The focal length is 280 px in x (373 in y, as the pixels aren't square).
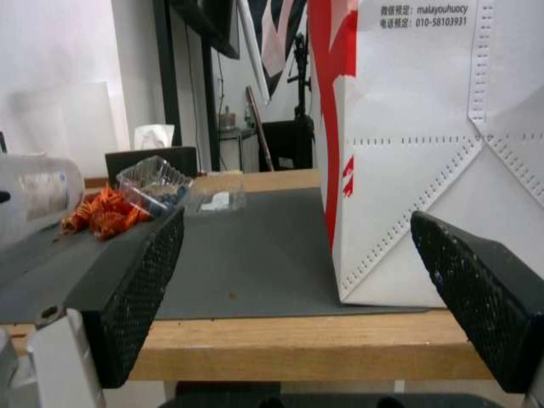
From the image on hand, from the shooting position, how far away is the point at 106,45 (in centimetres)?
81.2

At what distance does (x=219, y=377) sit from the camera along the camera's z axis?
20.2cm

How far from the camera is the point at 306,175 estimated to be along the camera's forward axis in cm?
76.1

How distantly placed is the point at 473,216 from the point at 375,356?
109 millimetres

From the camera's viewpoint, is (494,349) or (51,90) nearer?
(494,349)

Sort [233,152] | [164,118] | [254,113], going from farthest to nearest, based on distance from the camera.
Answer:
1. [254,113]
2. [233,152]
3. [164,118]

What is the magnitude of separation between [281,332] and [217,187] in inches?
20.54

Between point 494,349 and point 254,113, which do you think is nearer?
point 494,349

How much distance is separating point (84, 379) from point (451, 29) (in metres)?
0.237

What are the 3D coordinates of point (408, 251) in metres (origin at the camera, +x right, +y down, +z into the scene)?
(0.104, 0.028, 0.211)

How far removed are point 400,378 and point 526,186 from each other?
13.9cm

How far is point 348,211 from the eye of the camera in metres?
0.208

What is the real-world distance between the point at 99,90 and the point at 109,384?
0.903m

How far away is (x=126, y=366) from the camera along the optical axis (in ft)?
0.254

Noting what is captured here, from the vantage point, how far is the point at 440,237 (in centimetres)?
10.1

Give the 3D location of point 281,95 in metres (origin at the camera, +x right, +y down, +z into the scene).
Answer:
(0.077, -0.777, 2.628)

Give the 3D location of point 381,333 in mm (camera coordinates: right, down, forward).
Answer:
(80, 72, 202)

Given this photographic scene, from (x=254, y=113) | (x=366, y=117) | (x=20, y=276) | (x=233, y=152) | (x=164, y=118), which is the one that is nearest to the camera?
(x=366, y=117)

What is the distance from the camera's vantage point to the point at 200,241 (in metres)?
0.386

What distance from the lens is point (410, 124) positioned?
19.6 centimetres

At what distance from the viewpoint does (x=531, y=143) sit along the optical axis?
193 mm

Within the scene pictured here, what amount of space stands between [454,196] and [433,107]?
0.052 m
